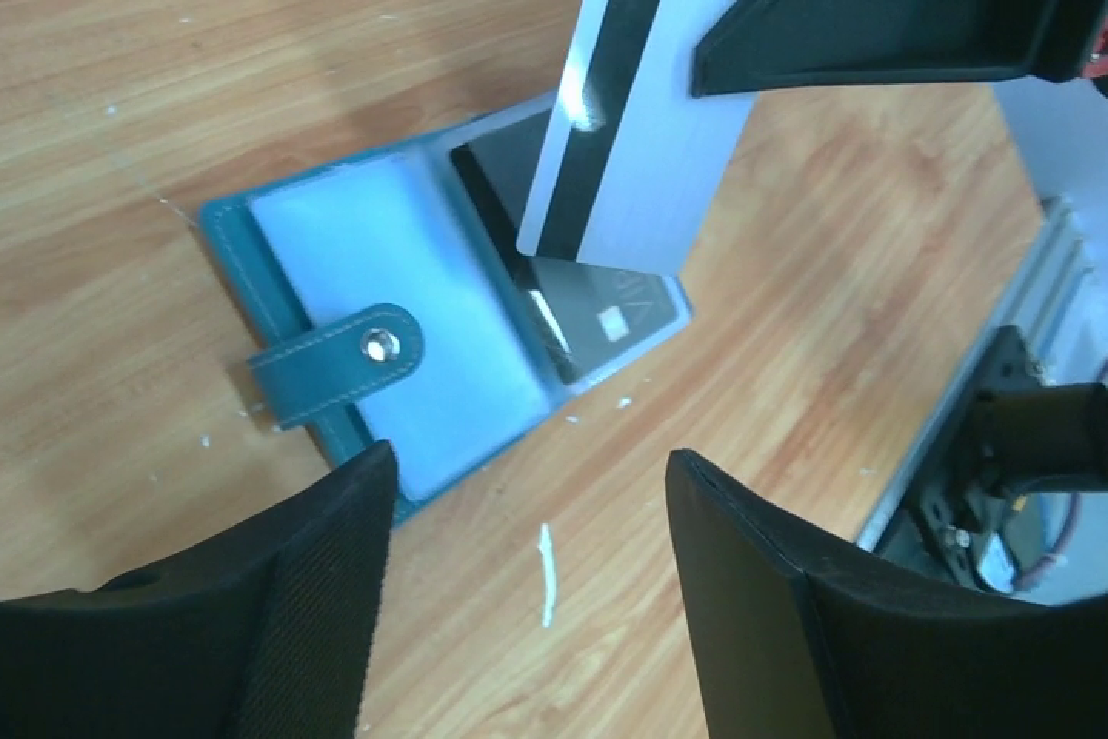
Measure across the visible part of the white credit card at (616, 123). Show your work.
Physical size ≈ 5.1 cm
Opposite edges: (553, 106), (729, 155)
Size in the image = √((729 - 553)² + (155 - 106)²) = 183 px
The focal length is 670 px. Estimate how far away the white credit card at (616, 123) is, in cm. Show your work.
Depth = focal length · physical size / size in the image = 670 · 5.1 / 183 = 18.7 cm
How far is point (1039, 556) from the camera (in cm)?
44.0
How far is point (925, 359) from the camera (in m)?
0.398
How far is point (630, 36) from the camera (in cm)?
16.3
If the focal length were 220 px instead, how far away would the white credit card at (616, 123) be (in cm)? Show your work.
Depth = focal length · physical size / size in the image = 220 · 5.1 / 183 = 6.1 cm
